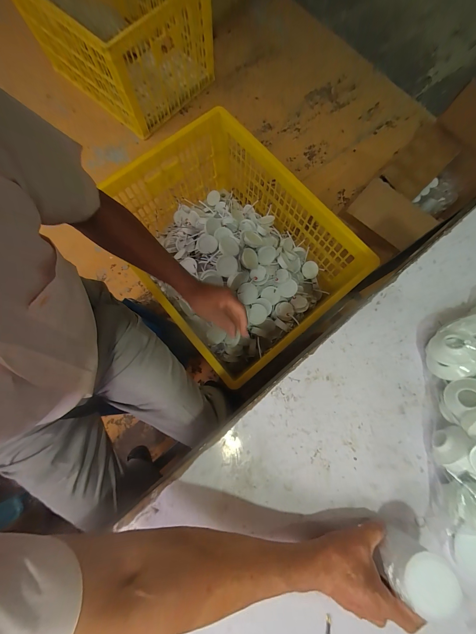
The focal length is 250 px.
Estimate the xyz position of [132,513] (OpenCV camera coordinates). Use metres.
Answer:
(-0.152, 0.283, 0.355)

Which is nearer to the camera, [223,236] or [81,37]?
[223,236]

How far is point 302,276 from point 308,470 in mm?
795

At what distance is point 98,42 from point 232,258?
1009mm

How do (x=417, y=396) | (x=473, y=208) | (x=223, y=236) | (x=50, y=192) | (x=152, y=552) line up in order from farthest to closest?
(x=223, y=236), (x=473, y=208), (x=417, y=396), (x=50, y=192), (x=152, y=552)

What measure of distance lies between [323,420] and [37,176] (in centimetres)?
50.5

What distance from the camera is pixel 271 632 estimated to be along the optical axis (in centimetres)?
32.8

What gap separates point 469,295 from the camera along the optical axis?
42.5 cm

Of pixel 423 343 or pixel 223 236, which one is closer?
pixel 423 343

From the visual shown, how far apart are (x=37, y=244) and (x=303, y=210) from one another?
2.798ft

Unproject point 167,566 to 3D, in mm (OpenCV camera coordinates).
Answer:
(-72, 254, 252)

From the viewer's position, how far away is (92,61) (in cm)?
106.3

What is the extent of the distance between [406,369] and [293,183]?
2.388 feet

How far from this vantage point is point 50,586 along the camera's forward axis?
7.44 inches

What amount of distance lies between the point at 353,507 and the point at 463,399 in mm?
217

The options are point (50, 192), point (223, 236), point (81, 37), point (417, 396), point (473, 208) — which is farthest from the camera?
point (81, 37)

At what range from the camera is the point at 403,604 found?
0.282m

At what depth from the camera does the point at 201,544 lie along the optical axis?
273mm

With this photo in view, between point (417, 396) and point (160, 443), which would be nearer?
point (417, 396)

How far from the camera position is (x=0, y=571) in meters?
0.180

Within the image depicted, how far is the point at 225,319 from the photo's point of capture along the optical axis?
43.7 cm

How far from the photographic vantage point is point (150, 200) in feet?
3.378

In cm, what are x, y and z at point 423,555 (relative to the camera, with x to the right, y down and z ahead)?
(21.6, 27.8, 28.7)
